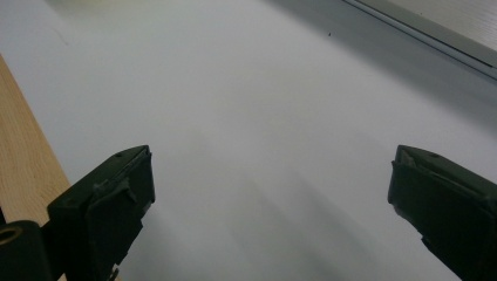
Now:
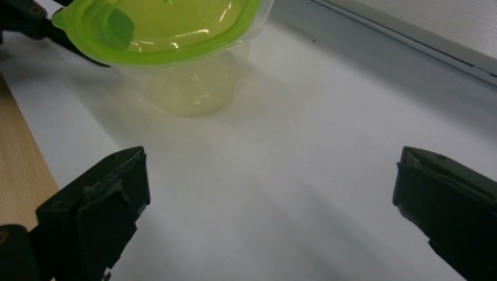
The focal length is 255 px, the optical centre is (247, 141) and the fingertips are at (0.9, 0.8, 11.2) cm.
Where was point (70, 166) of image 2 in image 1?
[78, 158]
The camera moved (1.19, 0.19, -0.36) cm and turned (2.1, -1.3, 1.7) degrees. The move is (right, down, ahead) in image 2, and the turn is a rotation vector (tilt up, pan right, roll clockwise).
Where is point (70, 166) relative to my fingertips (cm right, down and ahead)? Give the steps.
In image 1: (78, 158)
Lens distortion: small
Corrected for the turn = (78, 158) rotated by (-2.1, 1.3, -1.7) degrees = (86, 172)
Disparity in x = 86 - 70 = 16 px
Pixels from centre = 86 - 247 = -161 px
Depth = (focal length · move right - pixels from centre · move ahead) / disparity = (255 · 1.19 - (-161) · (-0.36)) / 16 = (303.45 - 57.96) / 16 = 245.49 / 16 = 15.3 cm
Right of the camera = (x - centre x) · depth / focal length = (70 - 247) · 15.3 / 255 = -10.6 cm
Down from the camera = (y - centre y) · depth / focal length = (166 - 141) · 15.3 / 255 = 1.5 cm
Offset = (right, down, depth) - fingertips = (-10.6, 1.5, 15.3) - (0.9, 0.8, 11.2) = (-11.5, 0.7, 4.1) cm
Between the fingers? no
